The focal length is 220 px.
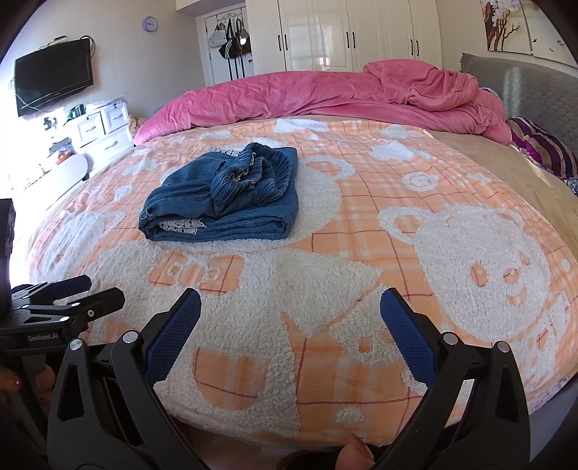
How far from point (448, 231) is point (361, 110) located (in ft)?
2.179

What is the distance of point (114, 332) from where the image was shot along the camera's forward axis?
0.492ft

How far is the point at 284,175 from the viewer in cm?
27.5

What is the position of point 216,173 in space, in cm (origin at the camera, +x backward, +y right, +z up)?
(-28.0, -9.6, 7.6)

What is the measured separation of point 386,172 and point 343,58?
2601 mm

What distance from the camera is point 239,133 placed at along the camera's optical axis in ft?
2.002

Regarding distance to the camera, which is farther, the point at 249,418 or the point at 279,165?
the point at 279,165

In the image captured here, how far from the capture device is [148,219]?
8.32 inches

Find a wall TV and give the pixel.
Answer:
[53,87]

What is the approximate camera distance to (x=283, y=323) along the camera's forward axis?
0.150 metres

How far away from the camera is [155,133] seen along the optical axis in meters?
0.855

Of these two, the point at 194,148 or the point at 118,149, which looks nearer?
the point at 194,148

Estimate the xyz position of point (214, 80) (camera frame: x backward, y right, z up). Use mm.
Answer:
(-2814, -1184, 2390)

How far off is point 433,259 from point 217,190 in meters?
0.217

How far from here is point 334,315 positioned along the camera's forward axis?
0.149 meters

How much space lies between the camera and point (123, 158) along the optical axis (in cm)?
63.7

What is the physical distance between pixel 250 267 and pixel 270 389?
0.106 meters

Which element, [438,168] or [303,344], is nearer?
[303,344]
